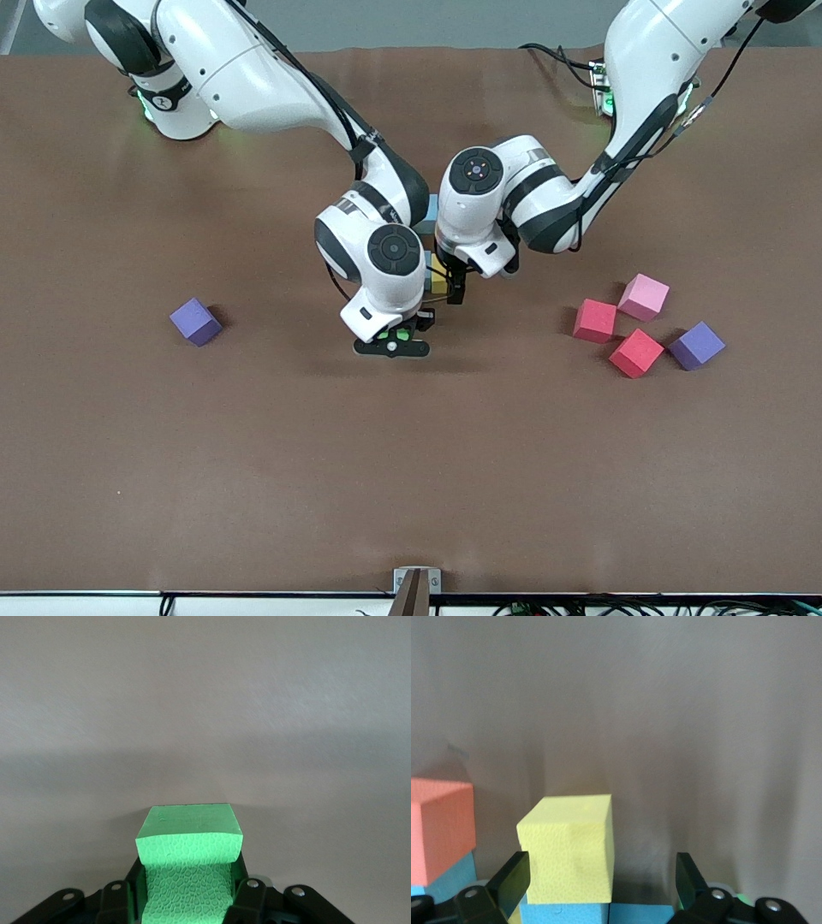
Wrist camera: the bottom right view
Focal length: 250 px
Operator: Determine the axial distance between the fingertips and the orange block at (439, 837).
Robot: 0.8 inches
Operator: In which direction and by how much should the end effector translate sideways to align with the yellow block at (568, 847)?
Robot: Left 0.9 inches
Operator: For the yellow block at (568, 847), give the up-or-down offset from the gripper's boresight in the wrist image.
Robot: Up 0.6 inches
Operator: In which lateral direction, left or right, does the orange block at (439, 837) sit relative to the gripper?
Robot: Left
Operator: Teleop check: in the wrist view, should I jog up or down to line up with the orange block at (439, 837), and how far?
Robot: Up 0.5 inches
